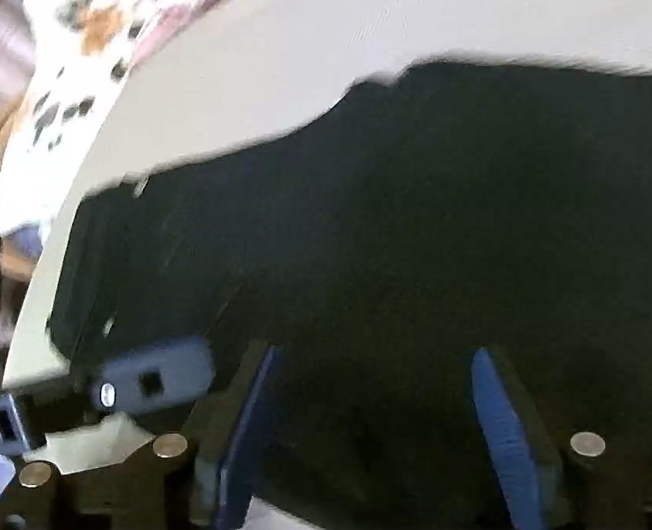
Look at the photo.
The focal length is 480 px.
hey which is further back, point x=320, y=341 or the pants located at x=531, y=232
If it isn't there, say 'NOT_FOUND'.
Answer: point x=320, y=341
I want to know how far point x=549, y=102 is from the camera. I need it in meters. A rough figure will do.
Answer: 0.20 meters
